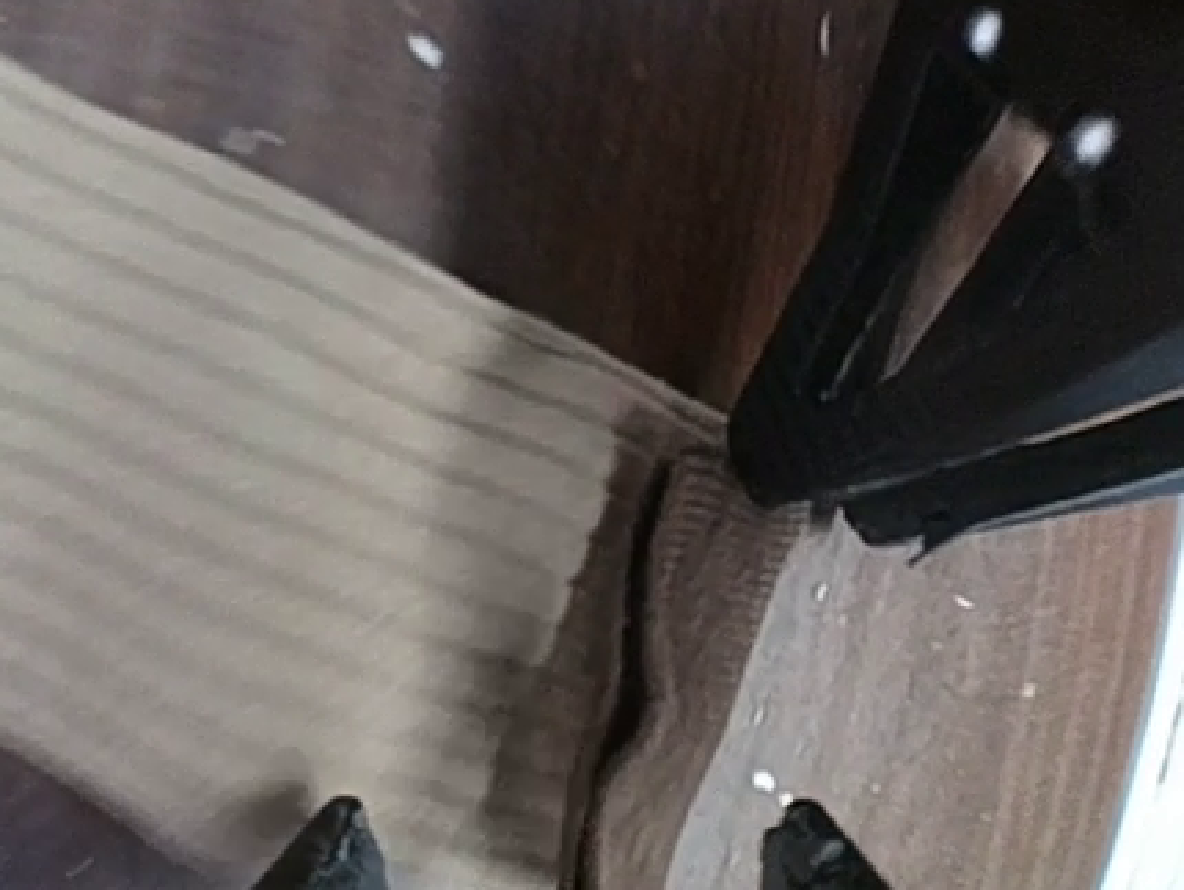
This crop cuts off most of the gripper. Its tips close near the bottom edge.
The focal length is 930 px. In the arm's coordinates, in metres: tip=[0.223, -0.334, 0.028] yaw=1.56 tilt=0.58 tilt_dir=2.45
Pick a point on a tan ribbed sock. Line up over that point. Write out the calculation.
Tan ribbed sock: at (78, 447)
Spot straight below the gripper: (493, 755)
Error right in the image ≈ -0.051 m
Error up in the image ≈ 0.043 m
Image right, in the arm's axes = (cos(yaw), sin(yaw)) = (cos(1.56), sin(1.56)) = (0.011, 1.000)
Image up, in the arm's axes = (-sin(yaw), cos(yaw)) = (-1.000, 0.011)
Move = error right * image right + error up * image up = -0.051 * (0.011, 1.000) + 0.043 * (-1.000, 0.011) = (-0.044, -0.051) m
Goal = tip + move = (0.223, -0.334) + (-0.044, -0.051) = (0.179, -0.385) m
Length of the move = sqrt((-0.044)^2 + (-0.051)^2) = 0.067 m
Already lined up (within 0.02 m)? 0.067 >= 0.02, so no
